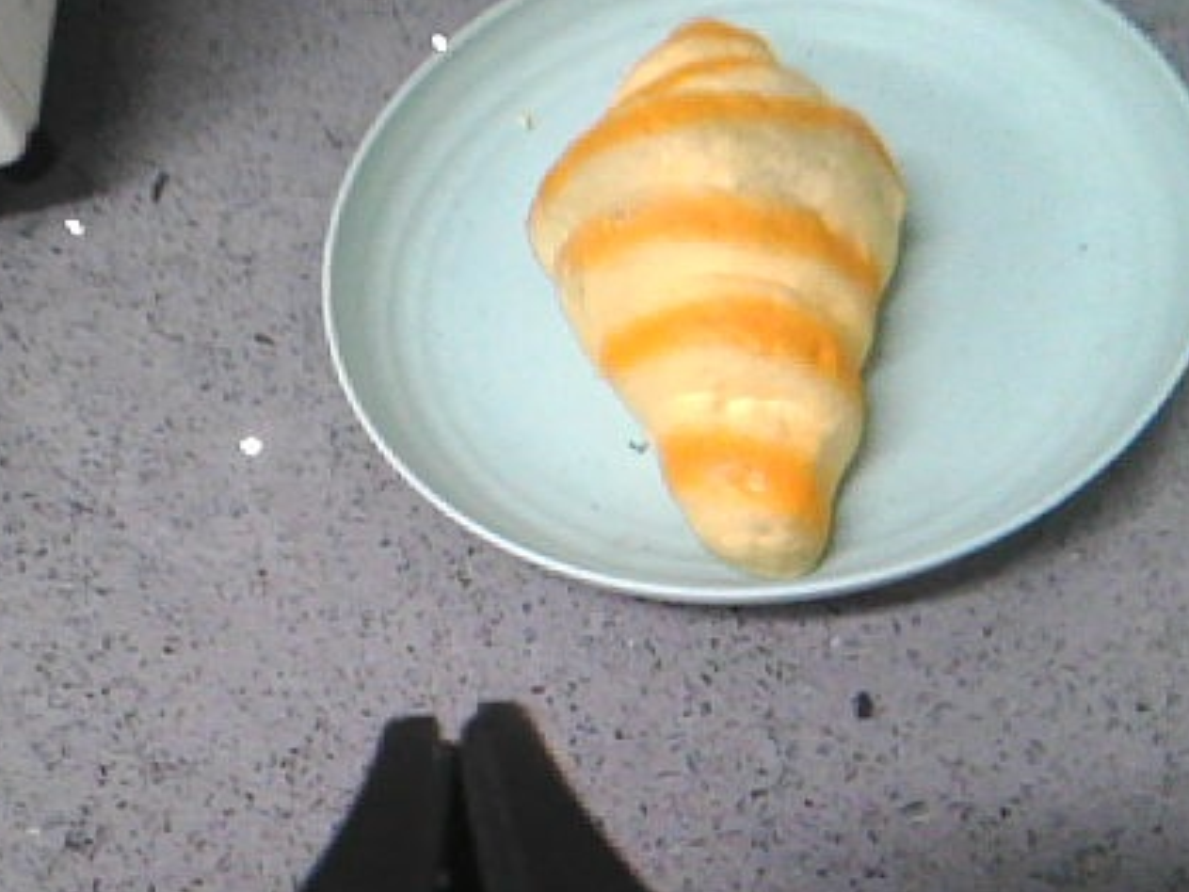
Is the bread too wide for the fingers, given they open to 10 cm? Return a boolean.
false
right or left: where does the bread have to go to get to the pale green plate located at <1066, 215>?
right
